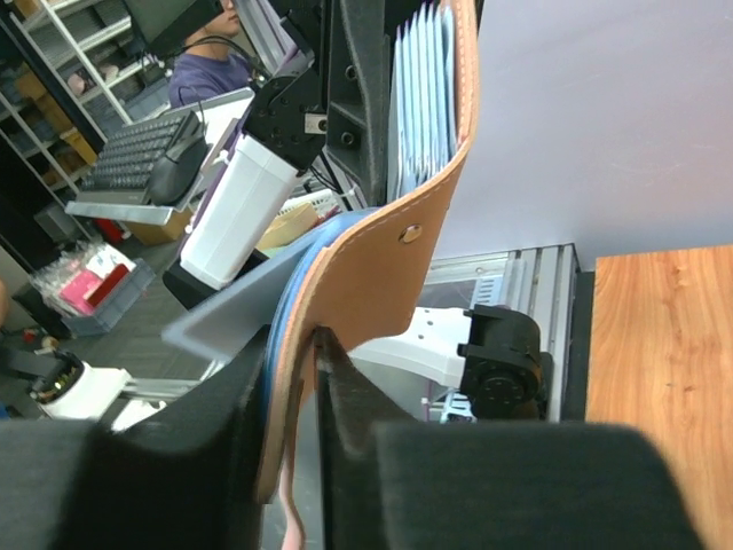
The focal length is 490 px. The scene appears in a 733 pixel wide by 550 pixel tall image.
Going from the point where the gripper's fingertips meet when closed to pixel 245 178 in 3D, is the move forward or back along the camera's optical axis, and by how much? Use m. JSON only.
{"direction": "forward", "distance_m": 0.229}

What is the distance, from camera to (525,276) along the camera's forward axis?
0.73m

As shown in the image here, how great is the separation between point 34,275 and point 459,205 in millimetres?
3563

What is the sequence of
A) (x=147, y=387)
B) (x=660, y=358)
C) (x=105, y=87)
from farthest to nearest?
(x=105, y=87) → (x=147, y=387) → (x=660, y=358)

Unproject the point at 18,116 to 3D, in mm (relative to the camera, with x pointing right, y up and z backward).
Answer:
(-2751, 1258, -3608)

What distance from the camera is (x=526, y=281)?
2.355 feet

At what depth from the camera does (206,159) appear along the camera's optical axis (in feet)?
1.77

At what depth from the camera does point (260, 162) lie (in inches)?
14.23

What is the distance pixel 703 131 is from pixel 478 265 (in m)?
0.32

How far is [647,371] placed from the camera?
538 millimetres

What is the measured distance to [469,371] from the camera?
453 mm

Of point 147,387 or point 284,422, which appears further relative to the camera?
point 147,387

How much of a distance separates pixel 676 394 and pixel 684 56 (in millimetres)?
348

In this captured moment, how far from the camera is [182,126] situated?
0.61 metres

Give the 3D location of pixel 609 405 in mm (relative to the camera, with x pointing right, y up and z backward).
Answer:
(246, -132, -527)

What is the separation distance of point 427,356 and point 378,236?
344 mm

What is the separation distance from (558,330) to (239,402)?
604 mm

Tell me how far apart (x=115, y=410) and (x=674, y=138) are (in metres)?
0.95

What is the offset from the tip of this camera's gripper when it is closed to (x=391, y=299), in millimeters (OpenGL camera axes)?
(29, 11, -15)

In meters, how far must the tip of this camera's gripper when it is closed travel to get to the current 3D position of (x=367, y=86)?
0.10

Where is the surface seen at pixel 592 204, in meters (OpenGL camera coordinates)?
(0.299, 0.094, -0.686)

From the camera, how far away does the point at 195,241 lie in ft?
1.45

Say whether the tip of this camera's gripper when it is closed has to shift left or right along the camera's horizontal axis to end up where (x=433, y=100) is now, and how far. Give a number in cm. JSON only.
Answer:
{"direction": "right", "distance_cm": 4.2}

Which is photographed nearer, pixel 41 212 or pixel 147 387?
pixel 147 387

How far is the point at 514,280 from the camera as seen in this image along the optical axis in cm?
72.8

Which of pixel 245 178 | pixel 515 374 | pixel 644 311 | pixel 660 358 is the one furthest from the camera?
pixel 644 311
